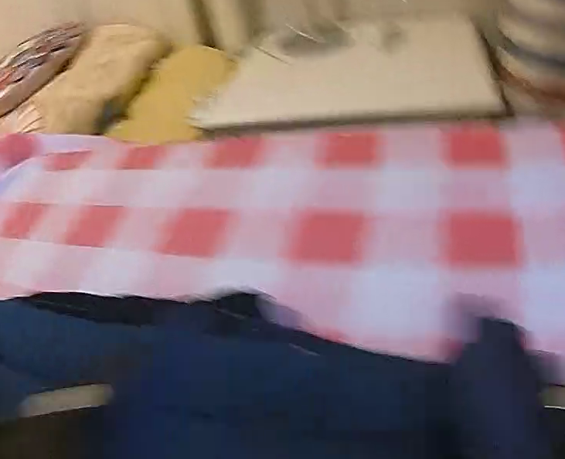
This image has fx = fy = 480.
Prompt: The surface at <523, 137> — depth?
Response: The distance from the camera to the surface at <523, 137> is 40.0 cm.

Prompt: In this image, is the surface at <363, 163> over 20 cm away from the camera?
Response: Yes

Prompt: I'd like the distance from the camera to the jacket at <211, 449>.
Response: The photo places the jacket at <211, 449> at a depth of 14.0 cm.

Prompt: From where this photo was taken, how far away is the surface at <280, 158>?
Response: The photo places the surface at <280, 158> at a depth of 45.6 cm.

Prompt: Checking: how far is the surface at <298, 164> from my camera right now?
Response: The depth at the surface at <298, 164> is 44.2 cm.

